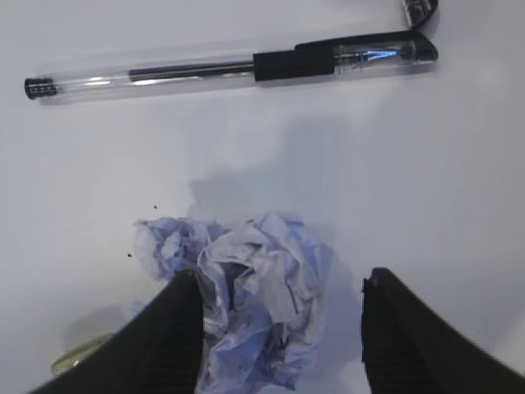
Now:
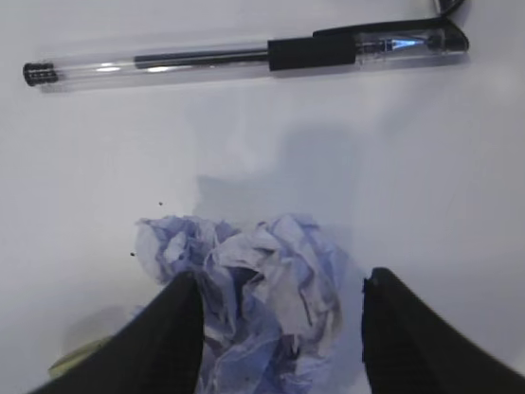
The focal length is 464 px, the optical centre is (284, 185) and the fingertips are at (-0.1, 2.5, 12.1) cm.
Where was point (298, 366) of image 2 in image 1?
[287, 354]
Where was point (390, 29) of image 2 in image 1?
[366, 42]
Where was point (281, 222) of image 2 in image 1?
[268, 219]
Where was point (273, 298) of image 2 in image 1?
[262, 290]
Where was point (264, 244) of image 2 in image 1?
[252, 239]
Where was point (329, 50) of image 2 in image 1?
[310, 62]
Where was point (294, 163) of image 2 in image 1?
[279, 165]
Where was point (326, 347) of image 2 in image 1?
[312, 333]
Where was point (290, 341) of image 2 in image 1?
[279, 331]
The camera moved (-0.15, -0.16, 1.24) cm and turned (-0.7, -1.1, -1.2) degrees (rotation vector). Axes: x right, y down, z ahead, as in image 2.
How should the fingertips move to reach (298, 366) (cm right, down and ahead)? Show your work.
Same point in image 1: (287, 354)
Lens distortion: small
Corrected for the turn = (287, 354) rotated by (0.7, 1.1, 1.2) degrees = (292, 348)
Parallax in y = 348 − 366 = -18 px
Pixels from centre = 348 − 185 = 163 px
Depth = (focal length × move down − pixels from centre × move ahead) / parallax = (464 × (-0.16) − 163 × 1.24) / (-18) = (-74.24 − 202.12) / (-18) = -276.36 / (-18) = 15.4 cm
Right of the camera = (x − centre x) × depth / focal length = (298 − 284) × 15.4 / 464 = 0.5 cm
Down from the camera = (y − centre y) × depth / focal length = (366 − 185) × 15.4 / 464 = 6.0 cm
From the fingertips = (right, down, depth) − fingertips = (0.5, 6.0, 15.4) − (-0.1, 2.5, 12.1) = (0.6, 3.5, 3.3) cm
Is that point where the fingertips would close? no
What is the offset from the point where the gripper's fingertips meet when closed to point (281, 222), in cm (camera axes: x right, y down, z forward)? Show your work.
Same point in image 1: (268, 219)
Lens distortion: small
Corrected for the turn = (268, 219) rotated by (0.7, 1.1, 1.2) degrees = (276, 213)
Parallax in y = 213 − 222 = -9 px, too small to triangulate
Depth ≈ 12.2 cm
Right of the camera = (x − centre x) × depth / focal length = (281 − 284) × 12.2 / 464 = -0.1 cm
Down from the camera = (y − centre y) × depth / focal length = (222 − 185) × 12.2 / 464 = 1.0 cm
From the fingertips = (right, down, depth) − fingertips = (-0.1, 1.0, 12.2) − (-0.1, 2.5, 12.1) = (0.0, -1.5, 0.1) cm
Is that point where the fingertips would close? maybe
